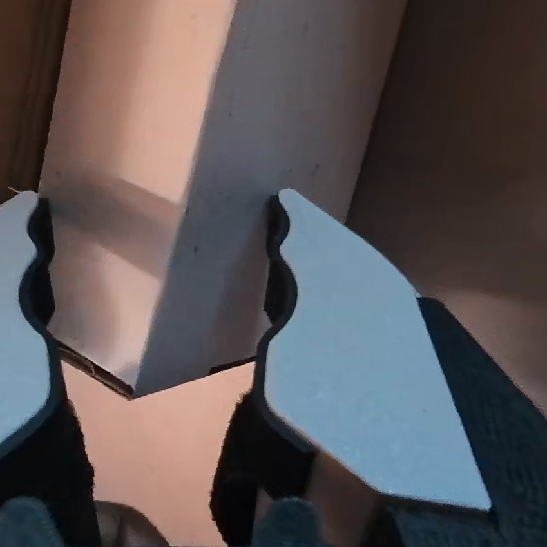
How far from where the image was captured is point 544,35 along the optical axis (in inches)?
6.97

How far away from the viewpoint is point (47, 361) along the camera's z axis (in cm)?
7.4

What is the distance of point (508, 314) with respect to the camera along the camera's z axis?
0.185 metres

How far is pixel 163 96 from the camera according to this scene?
111mm

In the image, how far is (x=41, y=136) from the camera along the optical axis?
13.0 centimetres

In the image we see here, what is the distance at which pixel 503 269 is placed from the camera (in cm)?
18.5

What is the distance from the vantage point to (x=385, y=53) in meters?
0.184

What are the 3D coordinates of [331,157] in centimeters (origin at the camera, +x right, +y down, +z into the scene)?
(1.5, -3.8, 16.9)

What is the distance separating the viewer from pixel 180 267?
0.117 meters

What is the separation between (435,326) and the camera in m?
0.094
